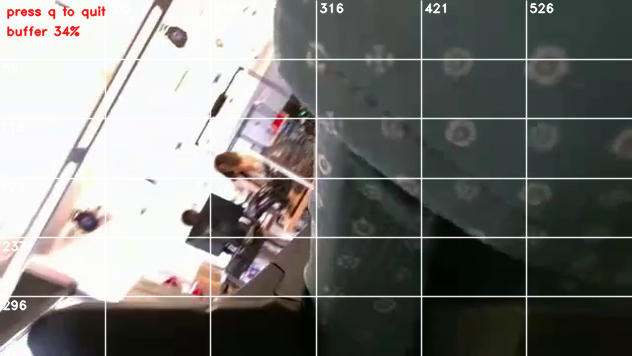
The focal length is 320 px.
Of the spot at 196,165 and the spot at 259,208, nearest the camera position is the spot at 259,208.
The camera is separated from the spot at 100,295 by 354 cm.
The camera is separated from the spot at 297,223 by 293 cm.
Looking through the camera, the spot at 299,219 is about 292 cm away.
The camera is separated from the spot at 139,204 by 356 cm.
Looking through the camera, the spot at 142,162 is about 355 cm away.
